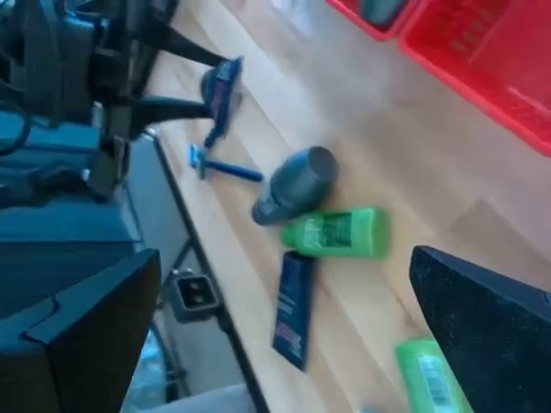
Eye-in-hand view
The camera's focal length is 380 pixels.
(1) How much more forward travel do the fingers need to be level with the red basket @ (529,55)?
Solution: Approximately 0.134 metres.
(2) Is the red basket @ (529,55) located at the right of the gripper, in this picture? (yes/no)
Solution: Yes.
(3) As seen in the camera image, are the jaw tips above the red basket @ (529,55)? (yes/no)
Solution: No.
